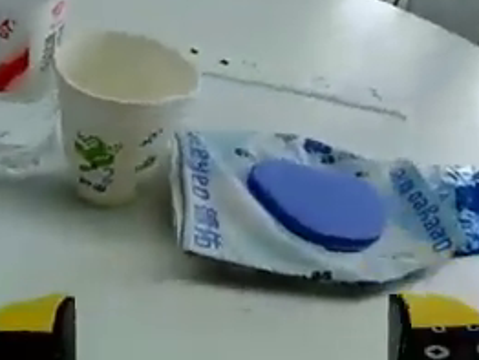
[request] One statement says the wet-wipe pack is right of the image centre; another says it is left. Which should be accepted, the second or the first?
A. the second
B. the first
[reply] B
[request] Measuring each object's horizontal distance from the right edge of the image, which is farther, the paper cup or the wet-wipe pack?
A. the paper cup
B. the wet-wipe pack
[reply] A
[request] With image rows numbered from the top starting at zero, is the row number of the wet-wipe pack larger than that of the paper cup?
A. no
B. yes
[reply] B
